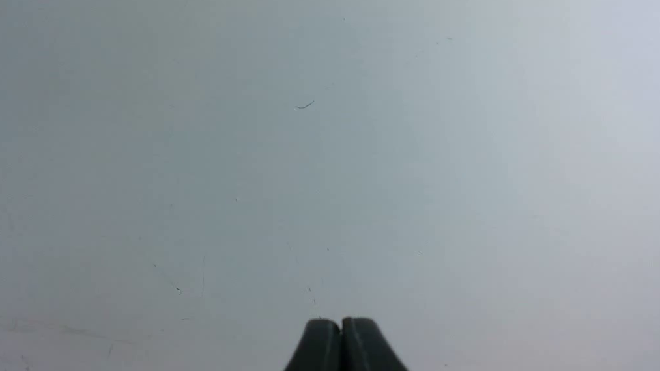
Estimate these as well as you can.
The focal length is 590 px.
The distance between the lens and the point at (248, 64) is 77.0 cm.
Along the camera's viewing axis, the point at (67, 215) is 84.9 cm out.
Of the point at (202, 355) and the point at (651, 168), the one with the larger depth is the point at (202, 355).
The direct distance between the point at (67, 215) and the point at (651, 168) works out to 77.1 cm.
The camera sees the point at (451, 44) at a depth of 72.4 cm.
The point at (402, 69) appears at a camera distance of 73.7 cm.
Along the camera's viewing axis, the point at (536, 311) is 74.9 cm out.
The point at (536, 311) lies at a distance from the point at (248, 64) of about 48.5 cm.
